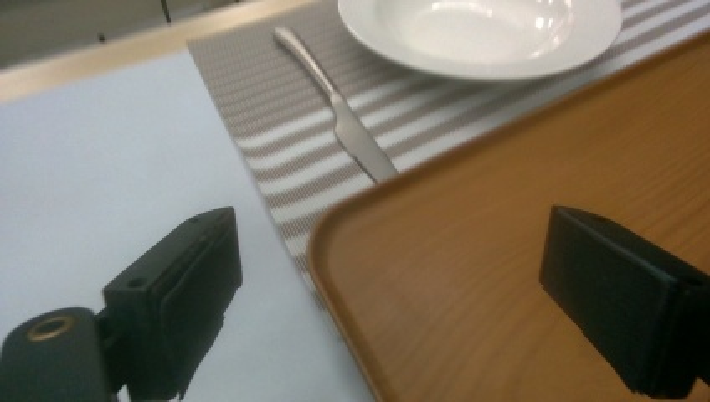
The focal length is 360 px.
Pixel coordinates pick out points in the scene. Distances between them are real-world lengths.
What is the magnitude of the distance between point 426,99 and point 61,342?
0.829 feet

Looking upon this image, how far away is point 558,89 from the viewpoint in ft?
0.875

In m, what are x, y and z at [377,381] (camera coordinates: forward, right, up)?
(0.154, 0.010, -0.077)

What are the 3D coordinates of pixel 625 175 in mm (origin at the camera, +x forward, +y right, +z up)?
(213, 161, 15)

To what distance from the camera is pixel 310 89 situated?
0.280m

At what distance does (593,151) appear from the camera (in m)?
0.225

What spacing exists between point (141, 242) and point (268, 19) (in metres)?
0.248

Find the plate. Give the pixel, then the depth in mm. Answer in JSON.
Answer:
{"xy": [481, 32], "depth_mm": 308}

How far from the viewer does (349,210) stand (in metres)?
0.199

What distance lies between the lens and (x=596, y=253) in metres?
0.076

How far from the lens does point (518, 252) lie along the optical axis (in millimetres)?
187

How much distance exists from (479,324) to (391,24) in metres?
0.251

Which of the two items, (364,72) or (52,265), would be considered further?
(364,72)

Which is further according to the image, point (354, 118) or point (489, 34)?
point (489, 34)

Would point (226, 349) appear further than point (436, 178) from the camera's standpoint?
No

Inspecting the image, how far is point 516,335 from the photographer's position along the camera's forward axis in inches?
6.41

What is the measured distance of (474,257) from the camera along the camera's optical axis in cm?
18.6

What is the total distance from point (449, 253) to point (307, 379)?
0.300 feet
